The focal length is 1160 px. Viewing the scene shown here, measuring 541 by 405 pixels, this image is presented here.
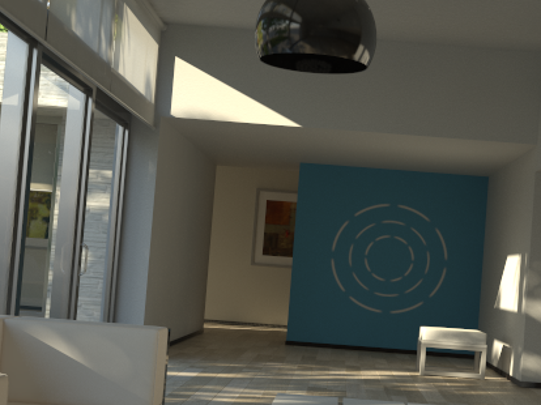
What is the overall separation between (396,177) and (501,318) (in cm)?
268

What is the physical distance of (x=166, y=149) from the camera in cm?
1109

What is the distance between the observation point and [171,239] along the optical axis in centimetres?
1185

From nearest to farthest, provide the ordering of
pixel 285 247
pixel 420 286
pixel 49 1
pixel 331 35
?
pixel 331 35 → pixel 49 1 → pixel 420 286 → pixel 285 247

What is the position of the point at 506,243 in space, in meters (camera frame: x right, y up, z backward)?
(2.45, -0.43, -11.89)

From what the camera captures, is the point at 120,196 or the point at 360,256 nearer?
the point at 120,196

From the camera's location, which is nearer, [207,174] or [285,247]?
[207,174]

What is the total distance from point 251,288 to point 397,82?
25.5 feet

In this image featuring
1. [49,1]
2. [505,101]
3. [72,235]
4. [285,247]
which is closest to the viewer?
[49,1]

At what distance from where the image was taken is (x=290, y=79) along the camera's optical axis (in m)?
10.6

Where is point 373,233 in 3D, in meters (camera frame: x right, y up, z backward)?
(1.24, -0.37, -13.87)

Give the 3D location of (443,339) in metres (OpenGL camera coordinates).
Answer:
(1.64, -1.29, -10.85)

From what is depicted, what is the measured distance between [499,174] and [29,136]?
729 cm

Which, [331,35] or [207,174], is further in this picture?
[207,174]

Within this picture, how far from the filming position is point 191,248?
44.1 feet

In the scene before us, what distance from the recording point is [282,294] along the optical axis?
17724 millimetres

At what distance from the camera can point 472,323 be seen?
13.7 meters

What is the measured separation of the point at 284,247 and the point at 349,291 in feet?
13.2

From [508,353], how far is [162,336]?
7588mm

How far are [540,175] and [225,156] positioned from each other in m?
4.66

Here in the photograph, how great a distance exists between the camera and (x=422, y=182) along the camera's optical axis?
13869 mm

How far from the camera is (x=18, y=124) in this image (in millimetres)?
6609

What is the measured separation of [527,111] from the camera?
34.2 feet
